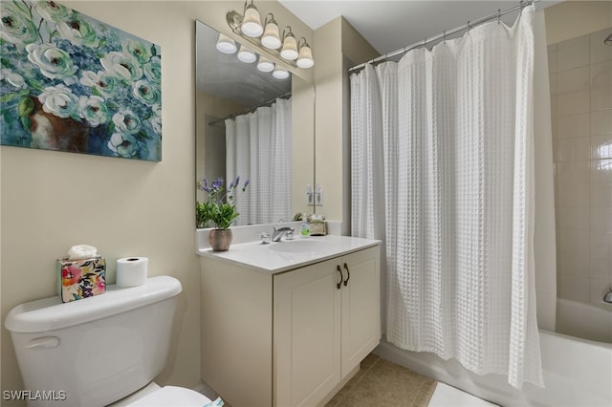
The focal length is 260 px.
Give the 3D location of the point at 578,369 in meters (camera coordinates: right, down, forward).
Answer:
(1.35, 0.82, 1.29)

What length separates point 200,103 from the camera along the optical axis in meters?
1.40

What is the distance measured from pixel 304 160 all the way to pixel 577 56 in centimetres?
206

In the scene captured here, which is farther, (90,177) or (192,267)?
(192,267)

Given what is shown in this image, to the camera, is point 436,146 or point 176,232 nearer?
point 176,232

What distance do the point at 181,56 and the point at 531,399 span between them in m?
2.57

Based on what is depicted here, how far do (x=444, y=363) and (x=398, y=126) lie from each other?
62.1 inches

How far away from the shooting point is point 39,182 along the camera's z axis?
36.7 inches

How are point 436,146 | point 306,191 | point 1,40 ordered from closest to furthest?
point 1,40
point 436,146
point 306,191

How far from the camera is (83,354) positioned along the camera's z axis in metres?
0.84

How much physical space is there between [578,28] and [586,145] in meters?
0.83

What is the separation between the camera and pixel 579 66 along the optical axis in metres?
1.83

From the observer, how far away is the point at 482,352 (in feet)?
4.61

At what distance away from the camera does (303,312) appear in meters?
1.16

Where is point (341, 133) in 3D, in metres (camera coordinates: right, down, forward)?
(0.27, -0.53, 1.95)

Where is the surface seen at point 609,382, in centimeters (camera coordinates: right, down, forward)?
(141, 83, 121)

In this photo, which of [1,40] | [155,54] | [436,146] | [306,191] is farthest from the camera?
[306,191]

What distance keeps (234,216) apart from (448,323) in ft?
4.60

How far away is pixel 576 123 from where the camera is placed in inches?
72.7

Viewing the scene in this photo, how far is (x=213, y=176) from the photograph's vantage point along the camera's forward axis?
1.45 metres

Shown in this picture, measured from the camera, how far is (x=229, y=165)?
153 centimetres

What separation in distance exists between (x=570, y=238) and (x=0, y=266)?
10.1ft

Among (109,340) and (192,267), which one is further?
(192,267)
